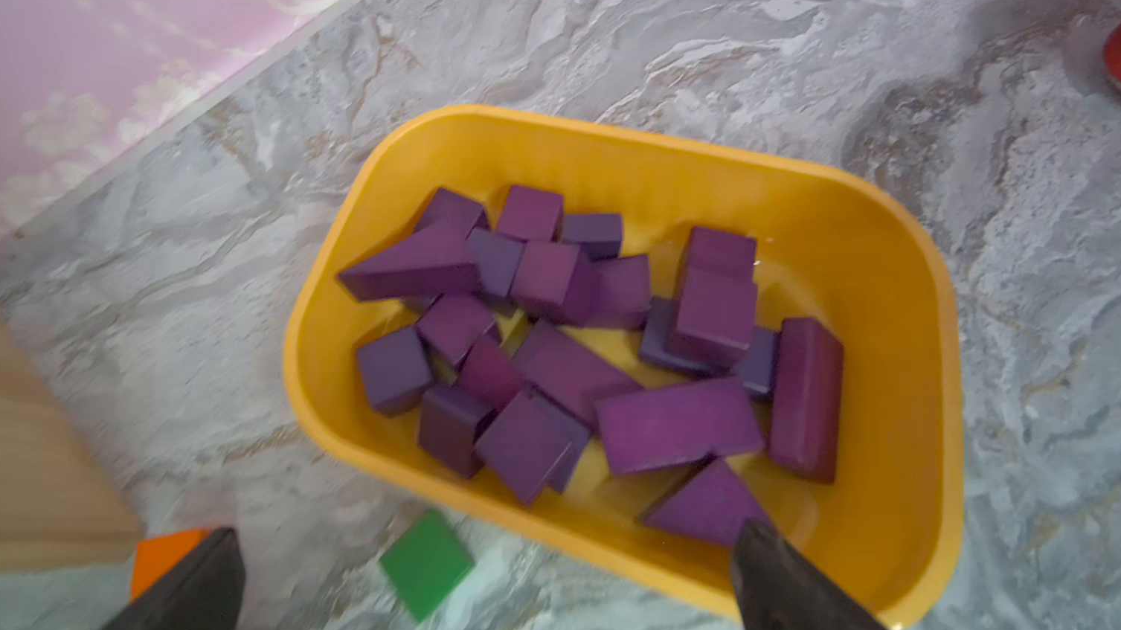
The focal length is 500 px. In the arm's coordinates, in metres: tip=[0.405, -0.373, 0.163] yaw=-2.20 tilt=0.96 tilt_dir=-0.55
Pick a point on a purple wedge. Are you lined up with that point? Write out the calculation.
Purple wedge: at (704, 504)
Going straight down, the gripper lands at: (528, 547)
Error right in the picture ≈ 0.071 m
Error up in the picture ≈ 0.013 m
Picture right, in the arm's axes = (cos(yaw), sin(yaw)) = (cos(-2.20), sin(-2.20)) = (-0.589, -0.808)
Picture up, in the arm's axes = (-sin(yaw), cos(yaw)) = (0.808, -0.589)
Move = error right · picture right + error up · picture up = 0.071 · (-0.589, -0.808) + 0.013 · (0.808, -0.589) = (-0.031, -0.065) m
Goal = tip + move = (0.405, -0.373) + (-0.031, -0.065) = (0.374, -0.438) m
Distance to move = √((-0.031)² + (-0.065)²) = 0.072 m
Lined up (within 0.02 m)? 0.072 ≥ 0.02, so no
